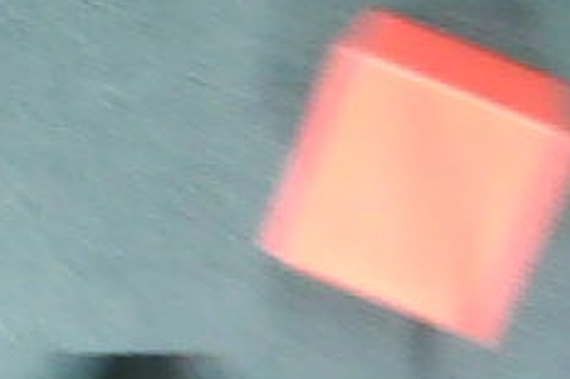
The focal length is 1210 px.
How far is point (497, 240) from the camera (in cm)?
18.0
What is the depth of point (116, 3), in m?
0.21
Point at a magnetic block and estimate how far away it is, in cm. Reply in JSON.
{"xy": [436, 160], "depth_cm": 17.8}
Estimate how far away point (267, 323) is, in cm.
22.2
